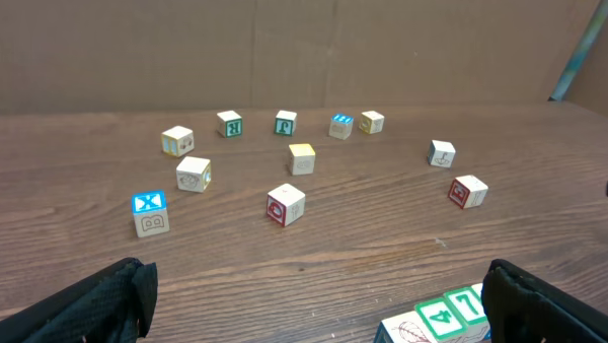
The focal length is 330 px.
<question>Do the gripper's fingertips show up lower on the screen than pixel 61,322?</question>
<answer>no</answer>
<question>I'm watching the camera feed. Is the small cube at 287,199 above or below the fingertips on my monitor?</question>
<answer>above</answer>
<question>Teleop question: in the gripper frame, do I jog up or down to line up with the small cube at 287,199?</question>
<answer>down</answer>
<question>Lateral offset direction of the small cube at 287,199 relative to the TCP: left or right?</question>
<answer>left</answer>
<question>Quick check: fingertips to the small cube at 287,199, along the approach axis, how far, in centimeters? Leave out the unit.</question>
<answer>22.7</answer>
